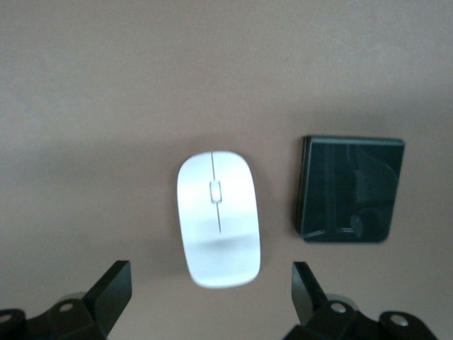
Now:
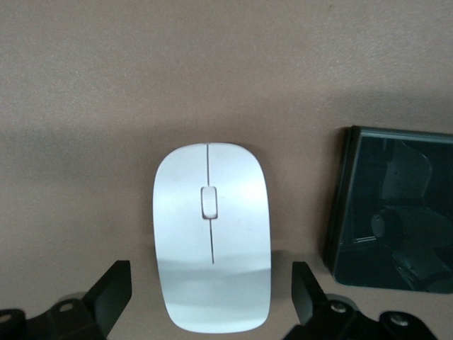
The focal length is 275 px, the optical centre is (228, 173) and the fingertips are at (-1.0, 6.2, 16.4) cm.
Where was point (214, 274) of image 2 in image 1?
[221, 241]
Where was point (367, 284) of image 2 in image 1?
[325, 241]
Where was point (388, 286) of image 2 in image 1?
[338, 242]
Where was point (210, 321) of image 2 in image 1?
[220, 276]
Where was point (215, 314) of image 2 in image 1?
[223, 272]
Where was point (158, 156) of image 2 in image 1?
[178, 162]
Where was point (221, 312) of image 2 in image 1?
[227, 269]
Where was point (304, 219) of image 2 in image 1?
[279, 200]
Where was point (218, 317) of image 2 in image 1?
[225, 273]
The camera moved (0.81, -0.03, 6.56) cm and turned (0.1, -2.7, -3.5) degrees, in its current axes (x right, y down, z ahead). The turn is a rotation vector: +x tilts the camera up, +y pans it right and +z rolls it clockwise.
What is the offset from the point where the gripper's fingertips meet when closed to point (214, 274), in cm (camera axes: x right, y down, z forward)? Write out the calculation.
Same point in image 1: (221, 241)
Lens distortion: small
With the camera's turn undone = (221, 241) rotated by (-0.1, 2.7, 3.5) degrees = (230, 241)
Shift in y = 241 − 274 = -33 px
Pixels from centre = 241 − 173 = 68 px
Depth = (focal length × move down − pixels from centre × move ahead) ÷ shift = (275 × (-0.03) − 68 × 6.56) ÷ (-33) = (-8.25 − 446.08) ÷ (-33) = -454.33 ÷ (-33) = 13.8 cm
Right of the camera = (x − centre x) × depth ÷ focal length = (214 − 228) × 13.8 ÷ 275 = -0.7 cm
Down from the camera = (y − centre y) × depth ÷ focal length = (274 − 173) × 13.8 ÷ 275 = 5.1 cm
From the fingertips = (right, down, depth) − fingertips = (-0.7, 5.1, 13.8) − (-1.0, 6.2, 16.4) = (0.3, -1.1, -2.6) cm
Between the fingers? maybe
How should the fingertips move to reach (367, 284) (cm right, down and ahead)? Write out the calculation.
Same point in image 1: (325, 241)
Lens distortion: small
With the camera's turn undone = (325, 241) rotated by (-0.1, 2.7, 3.5) degrees = (335, 249)
Shift in y = 249 − 284 = -35 px
Pixels from centre = 249 − 173 = 76 px
Depth = (focal length × move down − pixels from centre × move ahead) ÷ shift = (275 × (-0.03) − 76 × 6.56) ÷ (-35) = (-8.25 − 498.56) ÷ (-35) = -506.81 ÷ (-35) = 14.5 cm
Right of the camera = (x − centre x) × depth ÷ focal length = (367 − 228) × 14.5 ÷ 275 = 7.3 cm
Down from the camera = (y − centre y) × depth ÷ focal length = (284 − 173) × 14.5 ÷ 275 = 5.9 cm
From the fingertips = (right, down, depth) − fingertips = (7.3, 5.9, 14.5) − (-1.0, 6.2, 16.4) = (8.3, -0.3, -1.9) cm
Between the fingers? no
